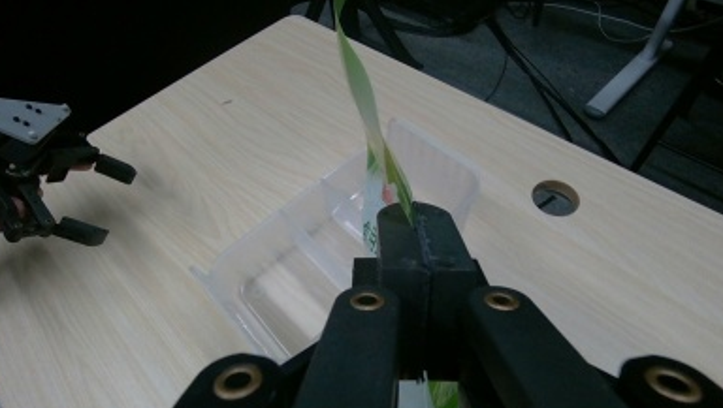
What distance separates the tray seen at (336, 258) from the camera, in mm? Leave out the unit.
=> 424
